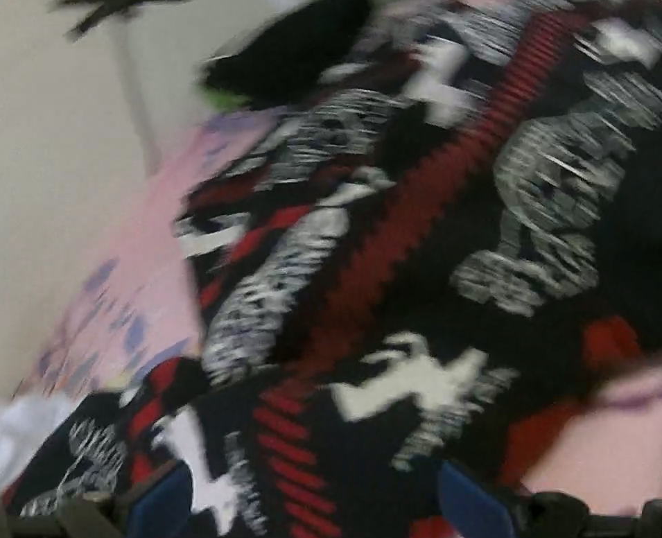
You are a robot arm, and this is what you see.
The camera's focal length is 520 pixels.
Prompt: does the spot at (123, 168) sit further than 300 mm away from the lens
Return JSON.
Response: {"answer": true}

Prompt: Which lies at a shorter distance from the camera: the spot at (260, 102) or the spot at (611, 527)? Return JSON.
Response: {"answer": "spot at (611, 527)"}

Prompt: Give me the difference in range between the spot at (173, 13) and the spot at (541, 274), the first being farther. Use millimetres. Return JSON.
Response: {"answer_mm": 473}

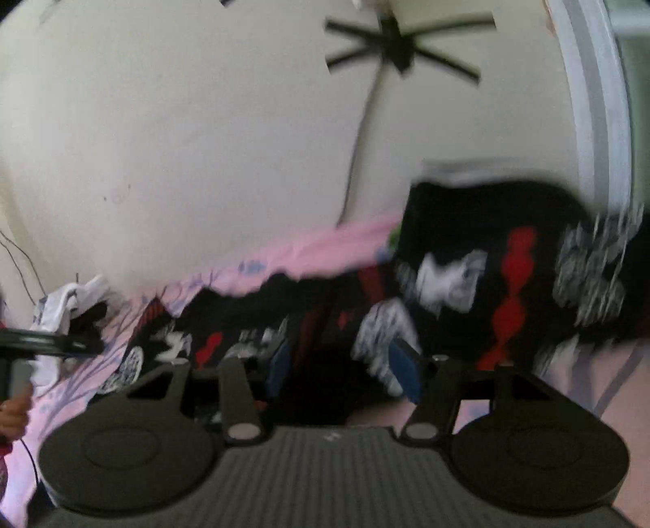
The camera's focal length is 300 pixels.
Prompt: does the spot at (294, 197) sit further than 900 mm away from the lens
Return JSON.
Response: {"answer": false}

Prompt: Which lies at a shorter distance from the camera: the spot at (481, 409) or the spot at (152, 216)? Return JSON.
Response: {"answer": "spot at (481, 409)"}

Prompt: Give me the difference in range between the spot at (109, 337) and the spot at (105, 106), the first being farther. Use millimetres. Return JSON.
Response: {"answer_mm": 84}

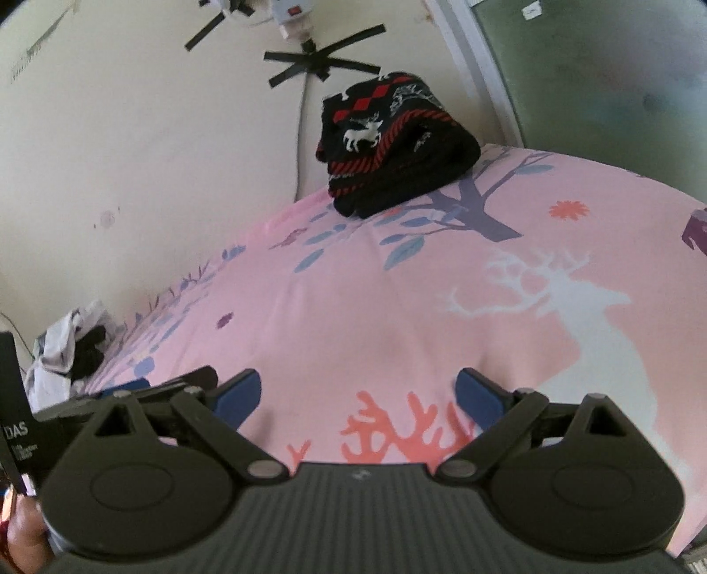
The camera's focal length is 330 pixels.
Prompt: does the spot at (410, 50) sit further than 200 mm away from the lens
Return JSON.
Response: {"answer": true}

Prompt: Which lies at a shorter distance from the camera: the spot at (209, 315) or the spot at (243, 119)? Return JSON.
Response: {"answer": "spot at (209, 315)"}

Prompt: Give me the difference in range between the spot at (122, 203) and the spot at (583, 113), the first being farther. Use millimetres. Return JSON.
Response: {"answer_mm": 185}

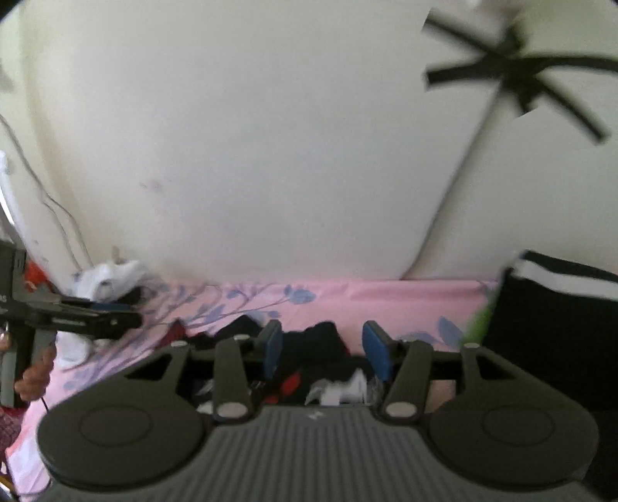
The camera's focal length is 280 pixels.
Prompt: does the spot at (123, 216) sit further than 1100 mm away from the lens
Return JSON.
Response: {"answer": false}

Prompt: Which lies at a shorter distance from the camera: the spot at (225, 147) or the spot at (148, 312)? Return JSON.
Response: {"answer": "spot at (225, 147)"}

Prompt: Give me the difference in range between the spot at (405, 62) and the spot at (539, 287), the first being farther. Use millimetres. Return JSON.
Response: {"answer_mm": 38}

